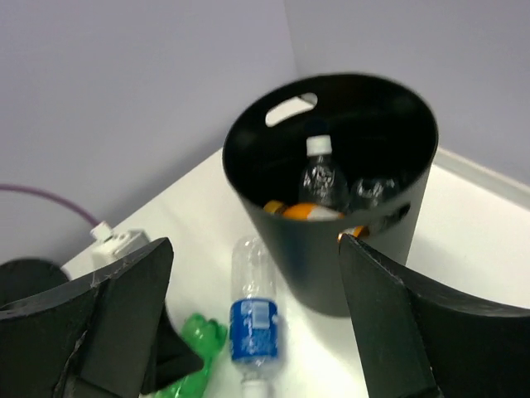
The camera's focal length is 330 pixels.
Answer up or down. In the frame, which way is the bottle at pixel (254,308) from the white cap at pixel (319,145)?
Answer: Down
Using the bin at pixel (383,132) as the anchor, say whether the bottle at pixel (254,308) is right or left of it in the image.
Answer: Left
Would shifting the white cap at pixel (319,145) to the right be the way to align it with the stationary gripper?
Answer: No
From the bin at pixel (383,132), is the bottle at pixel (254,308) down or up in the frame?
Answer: Down
